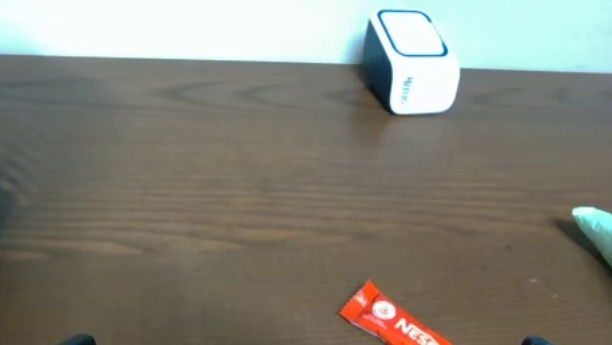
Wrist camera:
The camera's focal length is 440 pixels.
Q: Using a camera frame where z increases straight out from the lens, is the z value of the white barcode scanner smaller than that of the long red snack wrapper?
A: no
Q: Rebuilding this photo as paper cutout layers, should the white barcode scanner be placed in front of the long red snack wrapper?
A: no
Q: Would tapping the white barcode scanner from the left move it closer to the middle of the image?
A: no
